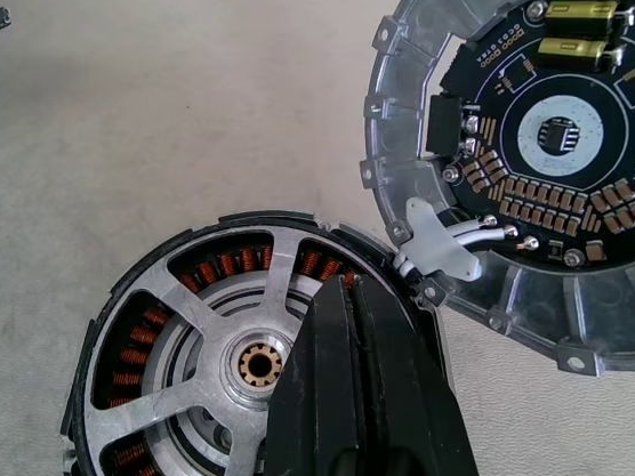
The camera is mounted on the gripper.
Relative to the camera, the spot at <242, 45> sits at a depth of 22.7 centimetres.
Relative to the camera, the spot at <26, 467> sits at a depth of 11.6 centimetres.
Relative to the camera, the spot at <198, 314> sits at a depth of 9.8 centimetres.
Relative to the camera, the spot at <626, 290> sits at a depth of 8.0 centimetres.
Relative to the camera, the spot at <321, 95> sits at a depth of 20.3 centimetres.
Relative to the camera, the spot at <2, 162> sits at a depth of 17.9 centimetres.
